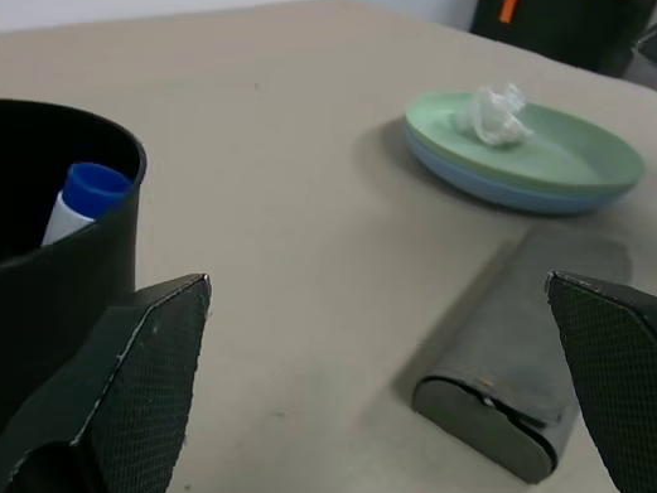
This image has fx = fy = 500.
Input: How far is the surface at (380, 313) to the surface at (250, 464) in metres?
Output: 0.103
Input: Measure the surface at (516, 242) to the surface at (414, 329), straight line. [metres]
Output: 0.116
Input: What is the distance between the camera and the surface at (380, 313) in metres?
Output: 0.254
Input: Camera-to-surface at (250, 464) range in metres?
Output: 0.179
